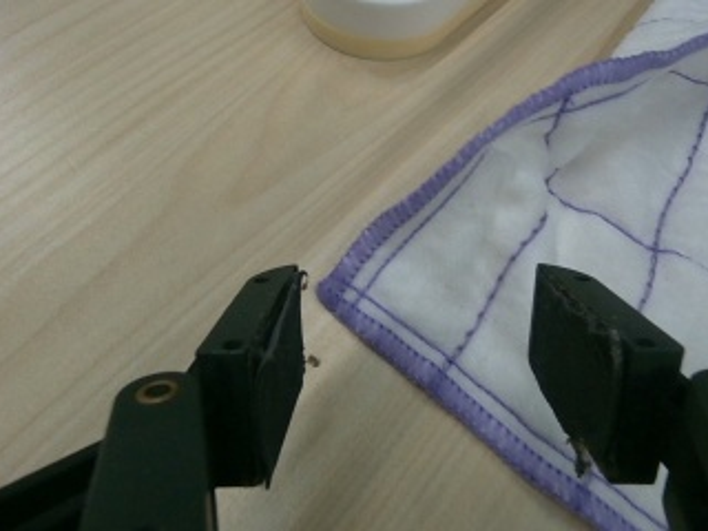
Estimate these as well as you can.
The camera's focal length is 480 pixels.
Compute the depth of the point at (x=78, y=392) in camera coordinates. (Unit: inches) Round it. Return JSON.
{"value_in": 5}
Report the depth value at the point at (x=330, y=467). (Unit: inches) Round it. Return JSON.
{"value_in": 5}
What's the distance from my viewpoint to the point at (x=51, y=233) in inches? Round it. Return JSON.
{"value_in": 6}
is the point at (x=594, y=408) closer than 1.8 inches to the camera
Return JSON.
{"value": false}
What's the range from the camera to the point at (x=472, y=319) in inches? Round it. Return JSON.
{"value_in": 5}
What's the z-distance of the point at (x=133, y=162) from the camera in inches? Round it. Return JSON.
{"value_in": 6}
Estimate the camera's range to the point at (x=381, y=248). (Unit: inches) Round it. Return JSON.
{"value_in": 6}
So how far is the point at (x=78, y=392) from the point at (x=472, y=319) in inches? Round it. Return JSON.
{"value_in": 4}
